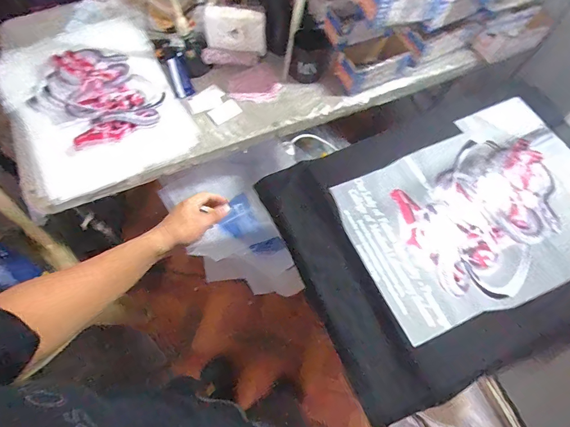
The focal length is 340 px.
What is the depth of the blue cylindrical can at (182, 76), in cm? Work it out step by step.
Edges: (172, 57), (187, 97)
Real span ≈ 11.0 cm
Apparent span = √((187 - 172)² + (97 - 57)²) = 43 px
Distance from the camera = focal length · real span / apparent span = 340 · 11.0 / 43 = 87.0 cm
